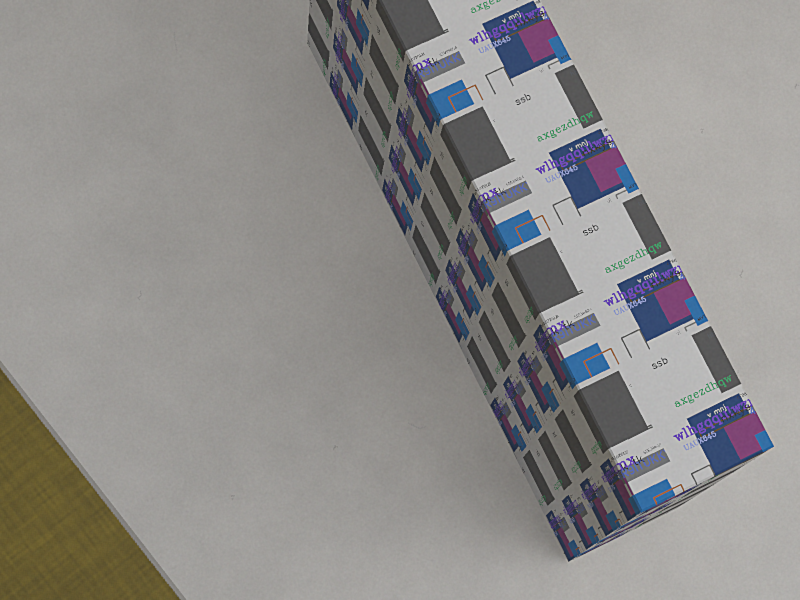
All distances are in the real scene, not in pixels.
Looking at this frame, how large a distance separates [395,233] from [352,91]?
0.081 meters

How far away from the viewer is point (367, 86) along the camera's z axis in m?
0.992

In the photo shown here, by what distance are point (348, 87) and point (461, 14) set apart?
0.165 m

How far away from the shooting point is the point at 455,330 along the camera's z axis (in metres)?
1.059

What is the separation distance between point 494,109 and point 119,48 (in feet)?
0.923

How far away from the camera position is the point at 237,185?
107.9 centimetres

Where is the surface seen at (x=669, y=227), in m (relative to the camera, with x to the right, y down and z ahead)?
(0.132, -0.035, 1.088)

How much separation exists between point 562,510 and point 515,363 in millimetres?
88

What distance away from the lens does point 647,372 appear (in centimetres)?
85.7

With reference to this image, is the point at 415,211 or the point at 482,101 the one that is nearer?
the point at 482,101

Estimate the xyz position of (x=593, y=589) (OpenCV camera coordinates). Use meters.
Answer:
(0.091, 0.136, 1.049)

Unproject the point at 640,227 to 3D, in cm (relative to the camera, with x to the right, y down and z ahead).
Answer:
(9.4, -2.8, 86.8)

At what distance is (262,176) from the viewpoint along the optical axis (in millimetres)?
1081

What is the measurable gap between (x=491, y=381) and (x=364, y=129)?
0.439 feet

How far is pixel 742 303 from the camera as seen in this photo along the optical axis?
1.082 metres

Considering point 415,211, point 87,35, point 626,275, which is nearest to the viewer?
point 626,275

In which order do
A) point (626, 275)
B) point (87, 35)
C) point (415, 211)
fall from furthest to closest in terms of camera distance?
point (87, 35), point (415, 211), point (626, 275)

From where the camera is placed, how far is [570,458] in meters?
0.931

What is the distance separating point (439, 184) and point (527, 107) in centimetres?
7.3

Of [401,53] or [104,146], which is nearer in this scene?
[401,53]

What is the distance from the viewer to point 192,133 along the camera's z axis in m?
1.083

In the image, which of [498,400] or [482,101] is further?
[498,400]

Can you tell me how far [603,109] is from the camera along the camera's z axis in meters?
1.098
